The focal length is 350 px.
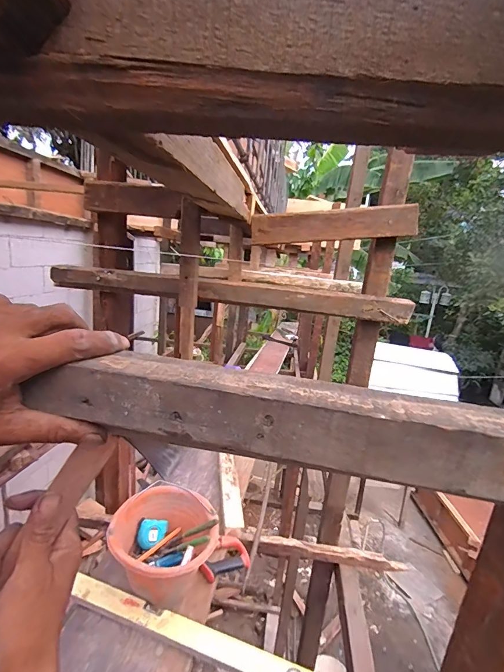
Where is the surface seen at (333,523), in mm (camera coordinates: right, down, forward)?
(241, 558, 1040)

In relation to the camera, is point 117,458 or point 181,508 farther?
point 117,458

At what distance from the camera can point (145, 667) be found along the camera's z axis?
0.69 metres

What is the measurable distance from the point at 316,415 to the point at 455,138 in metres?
0.17

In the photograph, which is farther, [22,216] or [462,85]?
[22,216]

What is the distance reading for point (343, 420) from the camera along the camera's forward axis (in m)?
0.20

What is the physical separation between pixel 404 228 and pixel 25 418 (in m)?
0.81

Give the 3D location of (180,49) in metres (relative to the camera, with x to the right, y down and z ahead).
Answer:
(-0.035, -0.142, 0.175)

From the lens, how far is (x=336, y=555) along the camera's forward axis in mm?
1040

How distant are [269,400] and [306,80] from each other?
168 millimetres

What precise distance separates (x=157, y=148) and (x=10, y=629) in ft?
1.23

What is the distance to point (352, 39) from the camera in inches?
6.39

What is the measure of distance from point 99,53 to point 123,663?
3.131ft

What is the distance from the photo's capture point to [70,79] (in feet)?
0.61

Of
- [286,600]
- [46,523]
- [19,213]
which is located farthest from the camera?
[19,213]

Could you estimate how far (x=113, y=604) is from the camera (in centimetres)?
79.1

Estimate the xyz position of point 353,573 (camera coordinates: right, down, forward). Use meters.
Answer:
(0.293, 0.685, 1.007)

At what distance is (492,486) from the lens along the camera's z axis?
198 mm

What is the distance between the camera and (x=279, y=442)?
212 mm

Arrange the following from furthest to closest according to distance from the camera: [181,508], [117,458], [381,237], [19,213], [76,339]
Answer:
[19,213] → [117,458] → [181,508] → [381,237] → [76,339]

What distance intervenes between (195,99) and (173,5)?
0.04m

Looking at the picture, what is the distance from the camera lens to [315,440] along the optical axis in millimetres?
208

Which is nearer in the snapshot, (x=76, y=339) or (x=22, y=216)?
(x=76, y=339)
